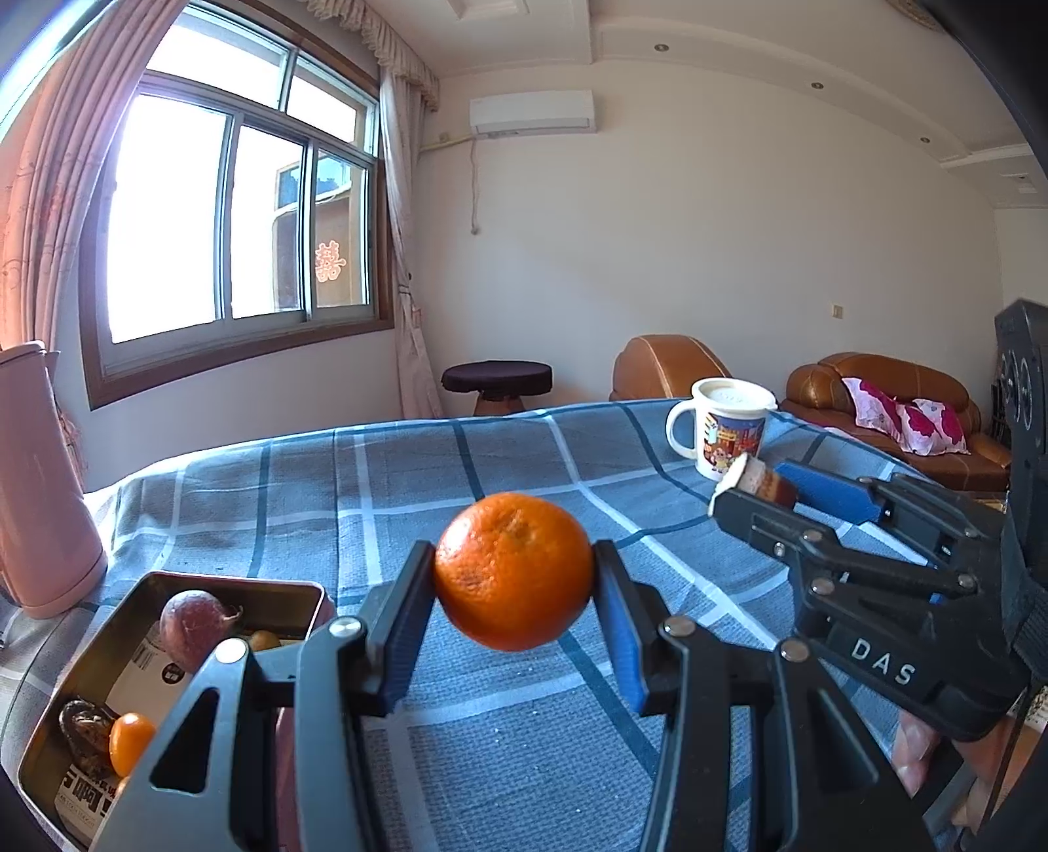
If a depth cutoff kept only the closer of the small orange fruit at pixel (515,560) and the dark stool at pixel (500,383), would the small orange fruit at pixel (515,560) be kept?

Yes

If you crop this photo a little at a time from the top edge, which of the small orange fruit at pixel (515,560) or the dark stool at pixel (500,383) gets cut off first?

The dark stool

